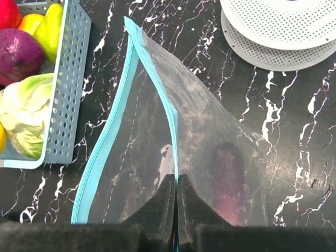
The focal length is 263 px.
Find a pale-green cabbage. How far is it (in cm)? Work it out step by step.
Pixel: (26, 116)
Endpoints: (15, 149), (25, 78)
Size in pixels = sqrt((25 - 15)^2 + (149 - 78)^2) = 72 px
Real size: about 11.0 cm
Distance from the camera = focal length * real size / size in pixels = 263 * 11.0 / 72 = 40.2 cm
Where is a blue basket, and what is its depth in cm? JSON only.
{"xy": [65, 89], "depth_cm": 40.7}
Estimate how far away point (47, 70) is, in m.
0.428
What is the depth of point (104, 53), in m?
0.467
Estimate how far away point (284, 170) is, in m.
0.376
